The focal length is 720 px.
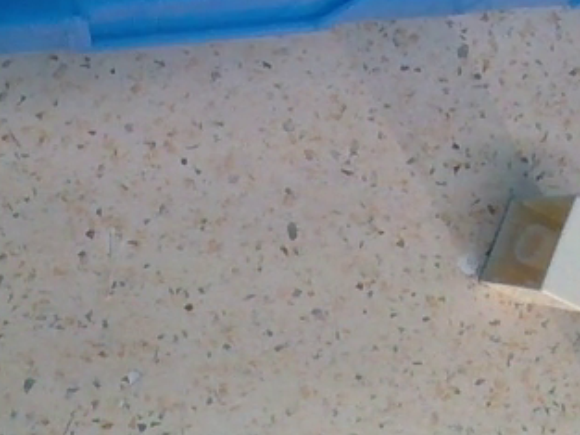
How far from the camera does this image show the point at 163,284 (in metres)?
0.221

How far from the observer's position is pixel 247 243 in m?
0.230

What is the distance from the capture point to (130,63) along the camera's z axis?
21.8cm

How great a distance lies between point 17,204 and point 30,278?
2.3 centimetres

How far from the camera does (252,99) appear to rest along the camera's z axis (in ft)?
0.757

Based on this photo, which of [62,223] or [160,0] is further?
[62,223]

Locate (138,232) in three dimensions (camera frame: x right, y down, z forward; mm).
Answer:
(-47, 5, 219)

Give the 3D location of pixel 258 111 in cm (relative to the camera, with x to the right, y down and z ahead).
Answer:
(-1.1, -3.4, 23.2)

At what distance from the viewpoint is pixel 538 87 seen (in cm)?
26.5

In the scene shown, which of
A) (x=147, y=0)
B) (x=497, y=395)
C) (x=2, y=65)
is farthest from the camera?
(x=497, y=395)

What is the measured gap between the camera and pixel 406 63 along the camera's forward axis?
24.8 cm

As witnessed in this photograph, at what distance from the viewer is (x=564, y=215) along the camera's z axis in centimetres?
23.3

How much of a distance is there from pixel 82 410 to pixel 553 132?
185mm

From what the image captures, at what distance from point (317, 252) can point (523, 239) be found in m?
0.066

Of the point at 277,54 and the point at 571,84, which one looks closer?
the point at 277,54

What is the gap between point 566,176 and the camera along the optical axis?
268 millimetres

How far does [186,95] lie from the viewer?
0.734ft

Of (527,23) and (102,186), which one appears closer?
(102,186)

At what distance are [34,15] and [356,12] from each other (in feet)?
0.286

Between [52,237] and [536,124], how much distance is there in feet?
0.553

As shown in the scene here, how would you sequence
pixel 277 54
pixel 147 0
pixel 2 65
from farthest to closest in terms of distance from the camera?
pixel 277 54 → pixel 2 65 → pixel 147 0

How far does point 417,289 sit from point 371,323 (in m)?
0.020

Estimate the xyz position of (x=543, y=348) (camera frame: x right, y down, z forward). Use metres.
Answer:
(0.087, 0.046, 0.266)
